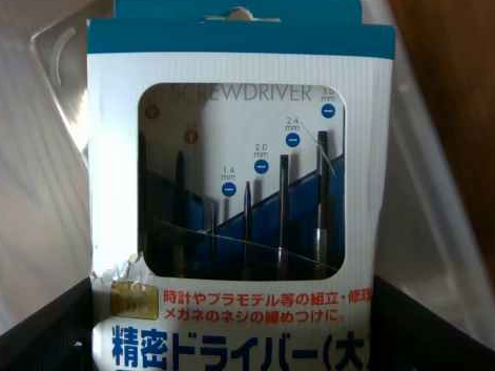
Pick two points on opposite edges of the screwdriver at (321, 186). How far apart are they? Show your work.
True span ≈ 3.6 cm
Edges: (320, 278), (322, 131)
Span in pixels = sqrt((322 - 320)^2 + (278 - 131)^2) = 147 px
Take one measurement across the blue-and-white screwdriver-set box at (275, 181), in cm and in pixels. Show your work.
True span ≈ 7.1 cm
Edges: (90, 181), (384, 181)
Span in pixels = 384 - 90 = 294 px
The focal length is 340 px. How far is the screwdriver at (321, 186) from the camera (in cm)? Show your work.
Depth = focal length * true span / span in pixels = 340 * 3.6 / 147 = 8.3 cm
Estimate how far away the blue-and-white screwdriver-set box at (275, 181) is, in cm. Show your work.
Depth = focal length * true span / span in pixels = 340 * 7.1 / 294 = 8.2 cm
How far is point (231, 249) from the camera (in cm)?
8.8
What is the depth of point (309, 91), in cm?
8.6
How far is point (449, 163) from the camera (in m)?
0.206
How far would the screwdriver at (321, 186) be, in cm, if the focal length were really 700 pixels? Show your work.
Depth = focal length * true span / span in pixels = 700 * 3.6 / 147 = 17.1 cm
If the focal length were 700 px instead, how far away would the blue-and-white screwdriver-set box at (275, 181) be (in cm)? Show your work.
Depth = focal length * true span / span in pixels = 700 * 7.1 / 294 = 16.9 cm
